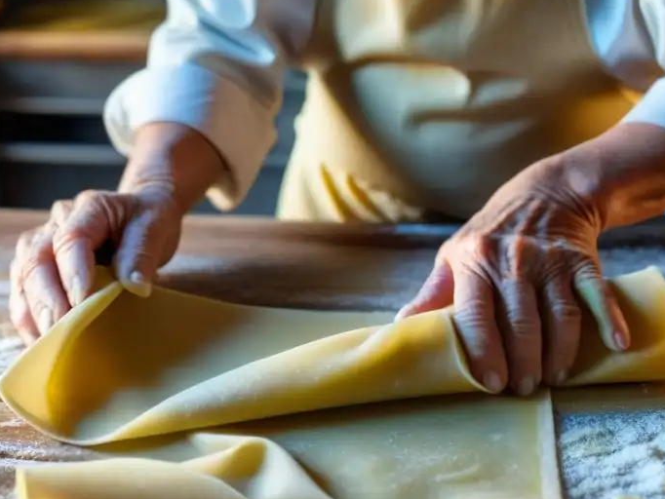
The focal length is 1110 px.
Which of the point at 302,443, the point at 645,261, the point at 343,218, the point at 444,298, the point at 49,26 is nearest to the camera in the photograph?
the point at 302,443

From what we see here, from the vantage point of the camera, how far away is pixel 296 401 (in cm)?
82

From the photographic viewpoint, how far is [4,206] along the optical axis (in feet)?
8.45

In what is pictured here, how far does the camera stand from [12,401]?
832 millimetres

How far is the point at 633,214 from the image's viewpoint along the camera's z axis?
109cm

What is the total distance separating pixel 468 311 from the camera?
0.89 meters

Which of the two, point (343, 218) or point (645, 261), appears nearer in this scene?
point (645, 261)

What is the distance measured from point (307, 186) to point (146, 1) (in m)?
1.28

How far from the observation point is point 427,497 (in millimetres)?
739

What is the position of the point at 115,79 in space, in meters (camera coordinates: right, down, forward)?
(-0.47, -0.37, 2.40)

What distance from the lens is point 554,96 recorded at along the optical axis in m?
1.27

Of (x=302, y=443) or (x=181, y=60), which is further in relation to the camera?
(x=181, y=60)

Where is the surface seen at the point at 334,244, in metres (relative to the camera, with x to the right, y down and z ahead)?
(0.00, -0.01, 1.19)

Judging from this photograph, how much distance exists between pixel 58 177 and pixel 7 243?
1454 mm

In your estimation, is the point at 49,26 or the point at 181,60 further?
the point at 49,26

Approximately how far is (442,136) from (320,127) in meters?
0.22

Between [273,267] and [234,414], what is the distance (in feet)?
1.13

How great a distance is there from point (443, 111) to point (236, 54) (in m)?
0.25

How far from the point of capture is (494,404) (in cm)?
86

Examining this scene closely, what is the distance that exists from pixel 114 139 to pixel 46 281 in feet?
1.20

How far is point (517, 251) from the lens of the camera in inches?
37.3

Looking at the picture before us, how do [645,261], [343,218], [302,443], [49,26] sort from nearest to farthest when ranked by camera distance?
[302,443]
[645,261]
[343,218]
[49,26]

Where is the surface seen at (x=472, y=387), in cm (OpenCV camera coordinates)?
(11, 11, 86)
